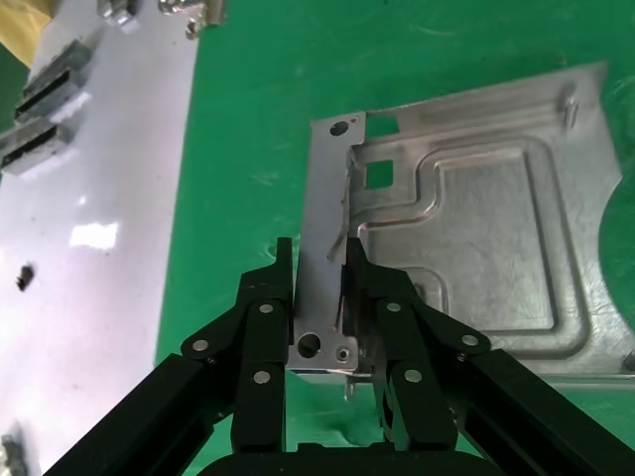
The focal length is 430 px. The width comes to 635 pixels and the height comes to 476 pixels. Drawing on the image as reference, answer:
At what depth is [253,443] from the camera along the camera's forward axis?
0.080 meters

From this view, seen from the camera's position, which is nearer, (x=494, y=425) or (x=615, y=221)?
(x=494, y=425)

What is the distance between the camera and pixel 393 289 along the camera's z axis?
13.4cm

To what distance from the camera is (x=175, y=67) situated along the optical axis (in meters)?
0.515

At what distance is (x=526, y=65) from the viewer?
0.736 feet

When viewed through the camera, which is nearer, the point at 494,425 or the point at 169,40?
the point at 494,425

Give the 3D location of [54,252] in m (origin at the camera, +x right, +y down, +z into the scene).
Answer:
(-0.326, 0.018, 0.511)

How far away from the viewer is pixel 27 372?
47.7cm

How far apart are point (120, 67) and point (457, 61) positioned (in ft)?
1.604

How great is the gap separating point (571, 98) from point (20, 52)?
91.3 cm

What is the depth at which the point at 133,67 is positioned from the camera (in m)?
0.551

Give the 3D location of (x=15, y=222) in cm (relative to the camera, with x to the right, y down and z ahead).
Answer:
(-41.9, -2.1, 56.9)

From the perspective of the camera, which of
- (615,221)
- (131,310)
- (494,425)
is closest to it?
(494,425)

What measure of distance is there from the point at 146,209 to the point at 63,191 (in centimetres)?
16.4

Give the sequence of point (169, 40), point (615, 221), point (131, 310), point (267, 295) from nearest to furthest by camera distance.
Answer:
point (267, 295) < point (615, 221) < point (131, 310) < point (169, 40)

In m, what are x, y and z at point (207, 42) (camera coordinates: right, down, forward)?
(-0.086, -0.152, 0.332)

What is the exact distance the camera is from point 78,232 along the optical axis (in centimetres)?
49.9

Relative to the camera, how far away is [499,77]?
228 millimetres

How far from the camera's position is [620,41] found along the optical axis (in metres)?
0.211

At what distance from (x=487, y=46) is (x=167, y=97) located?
1.261 feet

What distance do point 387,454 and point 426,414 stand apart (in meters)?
0.017

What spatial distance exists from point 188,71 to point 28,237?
11.98 inches

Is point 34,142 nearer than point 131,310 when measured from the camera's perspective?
No
